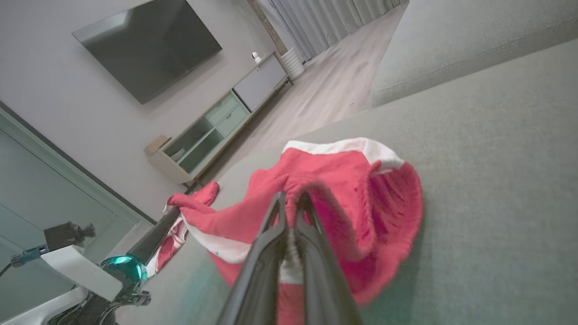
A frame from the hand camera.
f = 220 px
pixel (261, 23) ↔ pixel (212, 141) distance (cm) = 227
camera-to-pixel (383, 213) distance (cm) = 18
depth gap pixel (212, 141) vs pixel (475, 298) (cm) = 211
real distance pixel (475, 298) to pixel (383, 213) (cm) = 8
